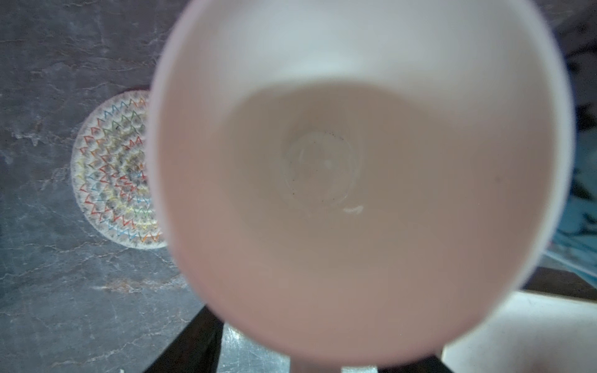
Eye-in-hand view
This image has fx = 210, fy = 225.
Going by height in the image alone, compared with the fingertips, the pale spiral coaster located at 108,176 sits higher.
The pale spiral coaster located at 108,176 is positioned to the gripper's left.
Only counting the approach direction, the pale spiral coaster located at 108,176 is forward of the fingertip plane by 76 millimetres.
